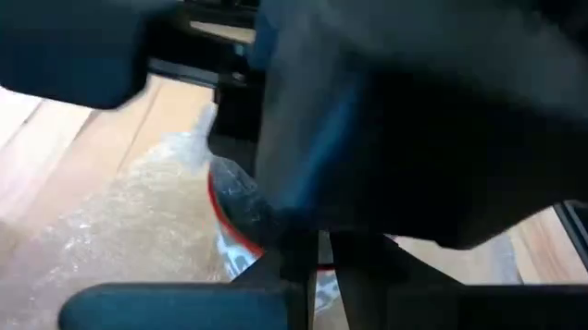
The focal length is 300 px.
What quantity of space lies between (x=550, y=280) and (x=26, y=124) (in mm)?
446

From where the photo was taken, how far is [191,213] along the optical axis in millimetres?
226

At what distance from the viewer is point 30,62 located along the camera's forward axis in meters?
0.085

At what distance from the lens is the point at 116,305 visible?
0.034 meters

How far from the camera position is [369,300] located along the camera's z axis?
6.5 cm

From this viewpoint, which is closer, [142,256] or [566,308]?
[566,308]

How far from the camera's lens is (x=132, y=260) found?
201 millimetres

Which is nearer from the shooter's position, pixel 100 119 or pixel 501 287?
pixel 501 287

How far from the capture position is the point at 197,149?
262 millimetres

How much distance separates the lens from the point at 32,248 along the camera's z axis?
0.198 m

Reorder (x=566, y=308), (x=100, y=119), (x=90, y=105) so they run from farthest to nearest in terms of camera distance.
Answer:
(x=100, y=119) > (x=90, y=105) > (x=566, y=308)

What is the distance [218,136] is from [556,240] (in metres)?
0.293

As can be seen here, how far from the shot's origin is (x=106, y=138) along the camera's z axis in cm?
25.8

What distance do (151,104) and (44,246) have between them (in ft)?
0.474

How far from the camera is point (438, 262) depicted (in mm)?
225

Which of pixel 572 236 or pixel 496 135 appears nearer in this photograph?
pixel 496 135

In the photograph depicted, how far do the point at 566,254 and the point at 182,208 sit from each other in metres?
0.311

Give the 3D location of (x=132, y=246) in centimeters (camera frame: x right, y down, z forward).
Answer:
(-11.2, 5.6, 20.7)

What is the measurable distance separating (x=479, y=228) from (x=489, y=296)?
0.035 meters

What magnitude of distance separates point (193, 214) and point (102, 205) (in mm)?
67

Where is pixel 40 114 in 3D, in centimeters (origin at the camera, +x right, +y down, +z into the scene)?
(-22.4, -4.5, 26.4)

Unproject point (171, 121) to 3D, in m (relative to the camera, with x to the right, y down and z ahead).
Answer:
(-0.112, -0.040, 0.277)

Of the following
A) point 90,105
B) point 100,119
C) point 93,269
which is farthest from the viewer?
point 100,119
